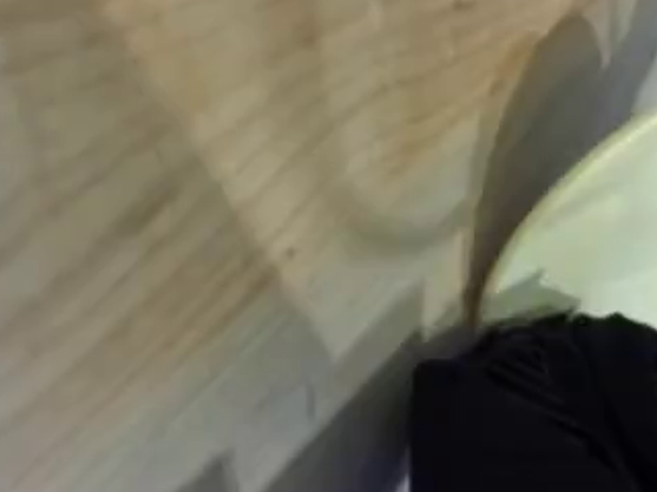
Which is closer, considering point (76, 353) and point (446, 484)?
point (76, 353)

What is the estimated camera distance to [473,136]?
15.5 cm

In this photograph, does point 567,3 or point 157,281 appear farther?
point 567,3

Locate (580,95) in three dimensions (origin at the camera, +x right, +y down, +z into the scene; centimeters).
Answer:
(7.3, -4.4, 21.4)

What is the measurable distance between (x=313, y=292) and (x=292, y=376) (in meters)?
0.014

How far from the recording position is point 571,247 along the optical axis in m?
0.180

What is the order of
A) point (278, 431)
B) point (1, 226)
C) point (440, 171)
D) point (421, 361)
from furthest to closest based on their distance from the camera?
point (421, 361), point (440, 171), point (278, 431), point (1, 226)

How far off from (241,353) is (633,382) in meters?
0.096

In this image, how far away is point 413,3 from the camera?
12.0 cm

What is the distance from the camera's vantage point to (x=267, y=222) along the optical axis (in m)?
0.104

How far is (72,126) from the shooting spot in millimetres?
74

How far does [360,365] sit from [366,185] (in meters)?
0.036

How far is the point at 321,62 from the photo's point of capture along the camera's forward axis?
0.104 metres

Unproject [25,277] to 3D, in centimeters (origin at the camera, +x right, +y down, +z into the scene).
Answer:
(-2.9, 0.3, 7.4)

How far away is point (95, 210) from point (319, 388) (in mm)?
62

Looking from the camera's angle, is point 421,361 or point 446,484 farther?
point 421,361

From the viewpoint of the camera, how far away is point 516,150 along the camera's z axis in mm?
174

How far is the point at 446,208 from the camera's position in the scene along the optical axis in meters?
0.154

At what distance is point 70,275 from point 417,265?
0.273 ft

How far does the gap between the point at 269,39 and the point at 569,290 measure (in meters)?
0.123

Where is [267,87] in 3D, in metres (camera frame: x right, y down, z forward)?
(-0.007, -0.020, 0.096)

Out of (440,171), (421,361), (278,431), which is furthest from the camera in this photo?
(421,361)

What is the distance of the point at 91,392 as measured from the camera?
0.279 ft
